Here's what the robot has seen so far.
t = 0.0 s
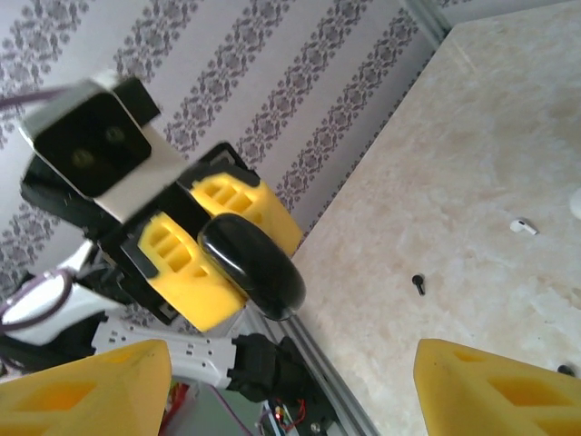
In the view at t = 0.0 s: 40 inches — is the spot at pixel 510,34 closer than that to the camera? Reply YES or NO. YES
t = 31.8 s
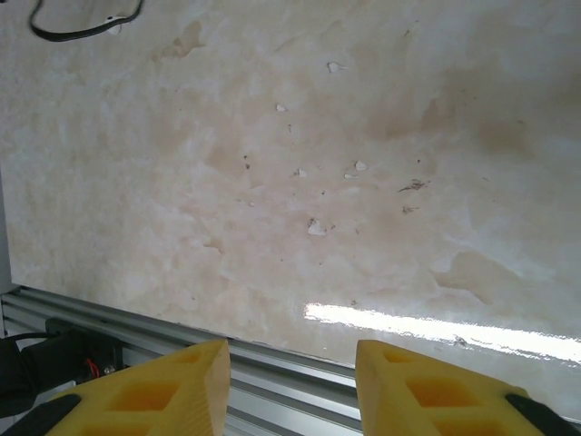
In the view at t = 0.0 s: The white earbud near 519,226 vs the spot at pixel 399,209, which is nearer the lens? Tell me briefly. Looks like the white earbud near 519,226.
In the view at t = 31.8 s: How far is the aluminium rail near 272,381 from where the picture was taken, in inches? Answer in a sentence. It's roughly 12.0 inches from the lens.
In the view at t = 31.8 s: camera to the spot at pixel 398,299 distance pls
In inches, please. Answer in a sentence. It's about 9.3 inches away.
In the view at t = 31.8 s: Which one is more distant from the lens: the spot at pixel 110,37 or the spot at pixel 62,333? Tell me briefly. the spot at pixel 62,333
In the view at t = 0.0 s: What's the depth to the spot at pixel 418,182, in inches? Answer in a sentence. The depth is 25.0 inches.
